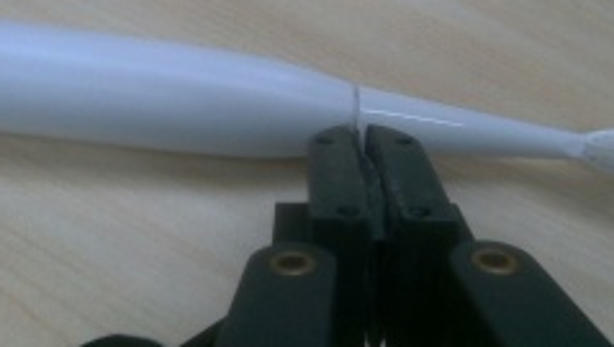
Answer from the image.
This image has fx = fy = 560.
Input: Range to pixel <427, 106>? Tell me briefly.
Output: About 0.120 m.
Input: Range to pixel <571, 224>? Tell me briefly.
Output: About 0.145 m.
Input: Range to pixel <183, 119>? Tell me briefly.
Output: About 0.123 m.
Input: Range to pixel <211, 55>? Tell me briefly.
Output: About 0.126 m.
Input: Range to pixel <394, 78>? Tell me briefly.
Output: About 0.155 m.
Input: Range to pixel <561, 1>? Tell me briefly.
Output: About 0.174 m.
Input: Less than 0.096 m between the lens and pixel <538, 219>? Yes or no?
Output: No.
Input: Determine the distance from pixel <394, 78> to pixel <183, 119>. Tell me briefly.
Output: ~0.062 m
